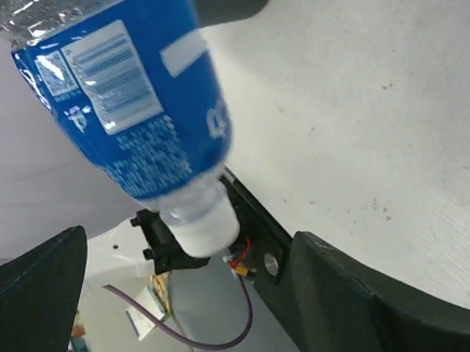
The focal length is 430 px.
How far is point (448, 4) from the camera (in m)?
0.267
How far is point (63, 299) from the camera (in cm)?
12.3
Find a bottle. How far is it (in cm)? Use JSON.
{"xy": [93, 8], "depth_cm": 12.8}
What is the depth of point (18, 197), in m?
0.761
